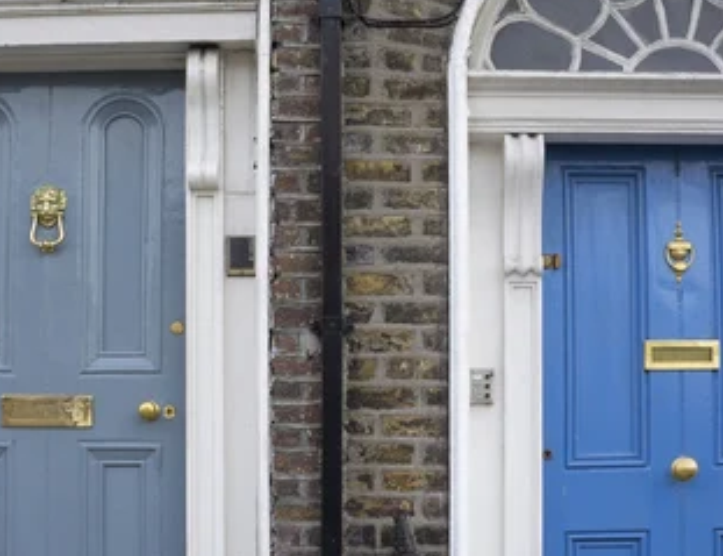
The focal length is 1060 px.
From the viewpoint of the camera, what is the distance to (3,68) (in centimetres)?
388

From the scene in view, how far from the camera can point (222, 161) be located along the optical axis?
3745 mm

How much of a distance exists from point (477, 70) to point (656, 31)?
71 cm

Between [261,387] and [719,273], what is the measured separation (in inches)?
68.6

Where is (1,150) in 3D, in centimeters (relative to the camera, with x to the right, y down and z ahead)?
(-132, -47, 389)

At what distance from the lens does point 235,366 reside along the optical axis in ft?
12.3

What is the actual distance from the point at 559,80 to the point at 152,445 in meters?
1.93

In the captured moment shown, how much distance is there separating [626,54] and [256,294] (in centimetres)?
160

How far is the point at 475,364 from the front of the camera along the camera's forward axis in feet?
12.5

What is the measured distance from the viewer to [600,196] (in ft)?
12.9

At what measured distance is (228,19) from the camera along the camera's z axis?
3.68 meters

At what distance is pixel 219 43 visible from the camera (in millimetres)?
3719

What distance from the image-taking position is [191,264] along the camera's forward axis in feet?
12.2

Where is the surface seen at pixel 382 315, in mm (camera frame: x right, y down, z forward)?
(71, 127, 3598)

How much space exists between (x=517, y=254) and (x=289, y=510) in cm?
120

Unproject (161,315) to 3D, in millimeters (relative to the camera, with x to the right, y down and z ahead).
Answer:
(-718, 134, 3805)

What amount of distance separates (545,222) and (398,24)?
0.90 meters

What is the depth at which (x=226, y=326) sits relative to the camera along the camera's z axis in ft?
12.2
